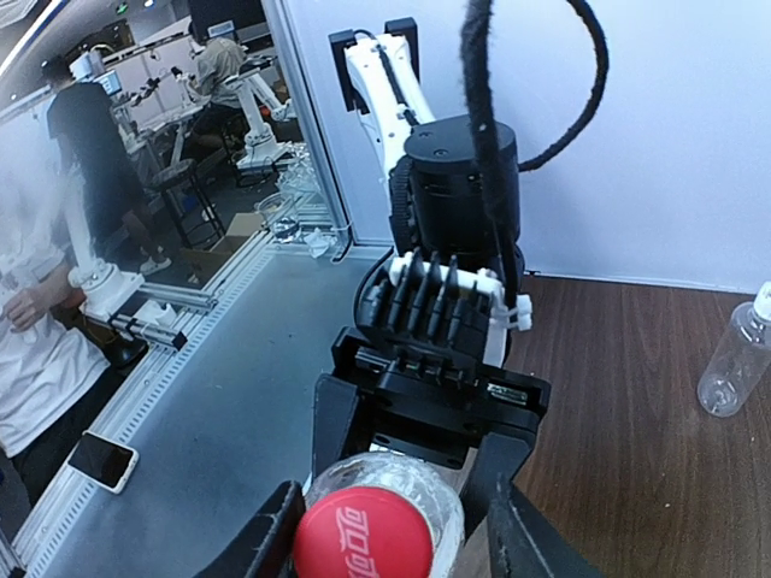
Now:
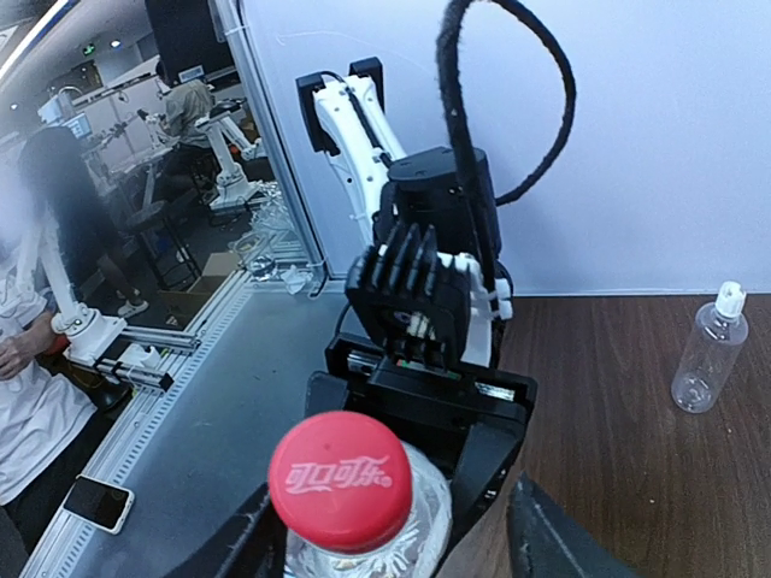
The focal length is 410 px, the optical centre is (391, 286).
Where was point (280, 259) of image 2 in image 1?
[304, 221]
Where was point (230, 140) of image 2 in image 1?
[261, 100]
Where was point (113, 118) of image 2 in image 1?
[144, 76]
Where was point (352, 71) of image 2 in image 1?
[386, 30]
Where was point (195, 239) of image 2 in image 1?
[222, 198]
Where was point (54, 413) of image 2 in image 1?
[66, 367]
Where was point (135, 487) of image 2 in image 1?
[140, 446]
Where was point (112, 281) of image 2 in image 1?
[136, 237]
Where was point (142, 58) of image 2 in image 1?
[176, 17]
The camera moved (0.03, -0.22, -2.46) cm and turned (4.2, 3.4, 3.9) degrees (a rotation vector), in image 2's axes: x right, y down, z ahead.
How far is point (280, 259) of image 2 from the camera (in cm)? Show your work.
Same point in image 1: (304, 221)
Lens distortion: small
With the camera's turn undone = (304, 221) rotated by (-4.2, -3.4, -3.9) degrees = (276, 258)
Shift in x = 276 - 280 = -4 px, too small to triangulate
Depth by eye ~ 93.4 cm
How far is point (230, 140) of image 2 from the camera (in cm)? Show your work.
Same point in image 1: (261, 100)
Lens distortion: too large to triangulate
Depth by eye ~ 121.4 cm
